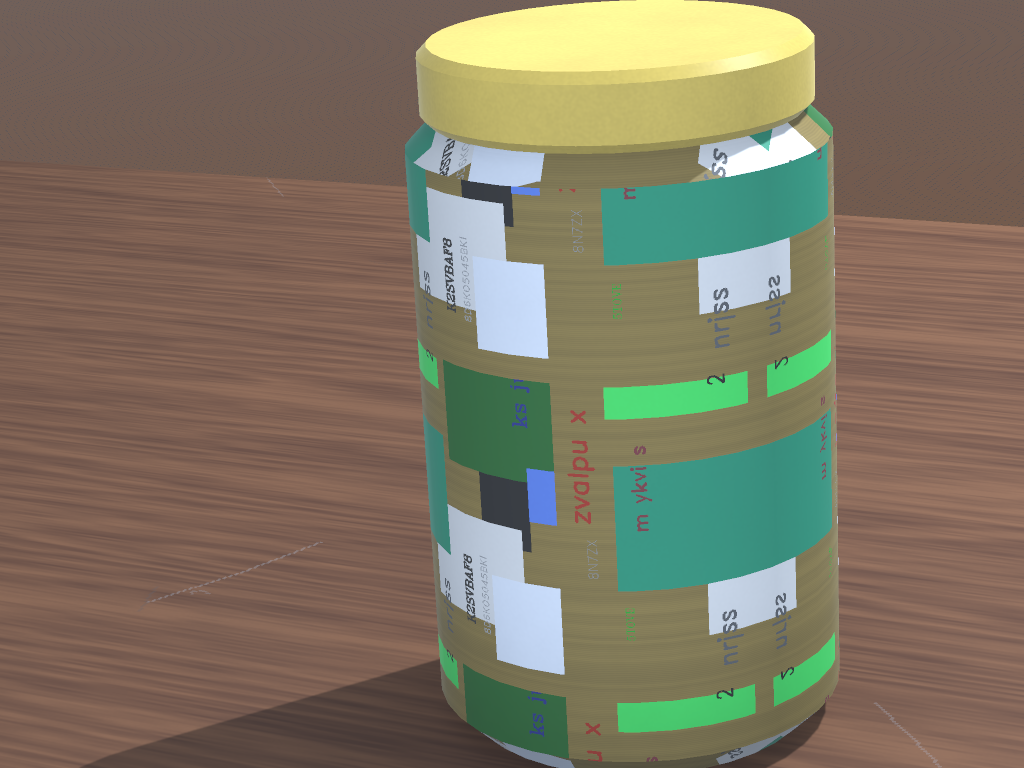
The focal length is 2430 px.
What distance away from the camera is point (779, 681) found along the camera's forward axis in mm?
471

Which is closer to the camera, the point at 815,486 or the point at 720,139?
the point at 720,139

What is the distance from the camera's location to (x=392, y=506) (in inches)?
24.30

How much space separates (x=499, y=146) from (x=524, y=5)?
15.295ft

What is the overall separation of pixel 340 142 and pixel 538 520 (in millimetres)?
3494

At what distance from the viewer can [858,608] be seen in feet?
1.780

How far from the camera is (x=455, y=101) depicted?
17.45 inches

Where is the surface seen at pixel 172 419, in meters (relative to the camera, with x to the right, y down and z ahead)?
(-0.096, 0.010, 0.691)

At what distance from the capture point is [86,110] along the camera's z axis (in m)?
4.263

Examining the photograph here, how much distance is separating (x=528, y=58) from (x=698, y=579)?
10.2 centimetres

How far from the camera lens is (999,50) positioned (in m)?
4.331

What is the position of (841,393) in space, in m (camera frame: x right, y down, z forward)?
(0.092, 0.003, 0.681)

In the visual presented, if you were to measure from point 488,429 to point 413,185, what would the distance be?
4.8 centimetres

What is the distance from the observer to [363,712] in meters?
0.506

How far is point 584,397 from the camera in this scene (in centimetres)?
44.3

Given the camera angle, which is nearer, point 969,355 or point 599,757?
point 599,757

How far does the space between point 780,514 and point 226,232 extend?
461mm

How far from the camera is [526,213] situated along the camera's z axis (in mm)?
436

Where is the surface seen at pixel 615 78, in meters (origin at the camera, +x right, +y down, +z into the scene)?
(0.018, -0.054, 0.428)

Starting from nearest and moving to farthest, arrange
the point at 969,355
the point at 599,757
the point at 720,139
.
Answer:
1. the point at 720,139
2. the point at 599,757
3. the point at 969,355

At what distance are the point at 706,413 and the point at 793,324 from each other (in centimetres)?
2.4

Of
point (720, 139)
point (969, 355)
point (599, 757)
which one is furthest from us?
point (969, 355)

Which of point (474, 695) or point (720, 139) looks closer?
point (720, 139)
